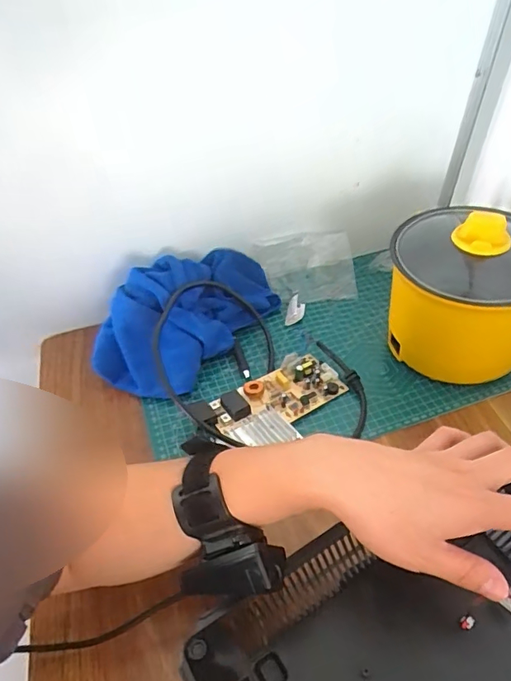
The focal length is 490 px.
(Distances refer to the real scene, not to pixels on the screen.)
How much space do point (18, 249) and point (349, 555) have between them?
50.1 cm

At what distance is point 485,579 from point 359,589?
0.10 m

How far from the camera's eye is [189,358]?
0.56m

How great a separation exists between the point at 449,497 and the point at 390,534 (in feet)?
0.14

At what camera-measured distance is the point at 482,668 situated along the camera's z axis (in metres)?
0.31

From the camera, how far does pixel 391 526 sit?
277mm

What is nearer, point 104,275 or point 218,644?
point 218,644

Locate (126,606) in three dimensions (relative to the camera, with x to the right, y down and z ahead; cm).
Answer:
(-10.4, 21.5, 38.0)

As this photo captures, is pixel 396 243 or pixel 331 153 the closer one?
pixel 396 243

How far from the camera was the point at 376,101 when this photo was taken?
551 millimetres

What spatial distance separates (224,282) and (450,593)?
433mm

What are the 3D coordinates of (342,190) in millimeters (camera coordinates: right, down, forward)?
(114, -189, 645)

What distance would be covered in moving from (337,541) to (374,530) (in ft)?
0.28

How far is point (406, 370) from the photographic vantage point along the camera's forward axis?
1.819 ft

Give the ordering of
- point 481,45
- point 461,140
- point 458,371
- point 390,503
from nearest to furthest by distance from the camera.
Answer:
point 390,503 < point 458,371 < point 481,45 < point 461,140

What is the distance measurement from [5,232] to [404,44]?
1.518ft

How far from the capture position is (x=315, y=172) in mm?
608

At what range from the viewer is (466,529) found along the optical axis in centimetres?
27.9

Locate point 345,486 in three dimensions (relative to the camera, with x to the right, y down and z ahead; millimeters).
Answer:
(54, 88, 277)

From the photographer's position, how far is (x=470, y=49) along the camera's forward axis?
0.56 m

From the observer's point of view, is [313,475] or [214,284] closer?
[313,475]

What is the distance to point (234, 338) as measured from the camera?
59.9 cm

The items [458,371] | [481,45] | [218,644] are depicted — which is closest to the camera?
[218,644]
